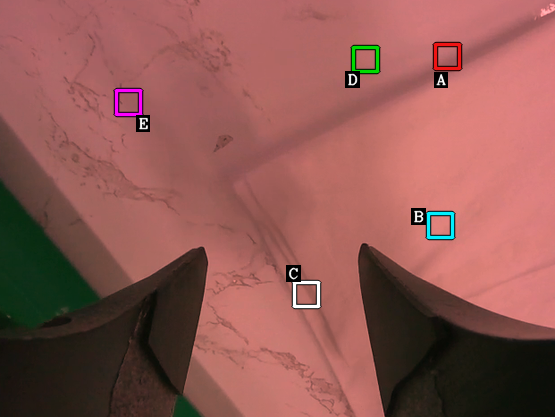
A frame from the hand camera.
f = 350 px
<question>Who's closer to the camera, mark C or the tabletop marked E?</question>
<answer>tabletop marked E</answer>
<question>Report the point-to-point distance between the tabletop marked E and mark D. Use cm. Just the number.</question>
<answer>11.9</answer>
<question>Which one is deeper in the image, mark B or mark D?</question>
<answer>mark B</answer>
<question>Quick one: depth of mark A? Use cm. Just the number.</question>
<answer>16.9</answer>
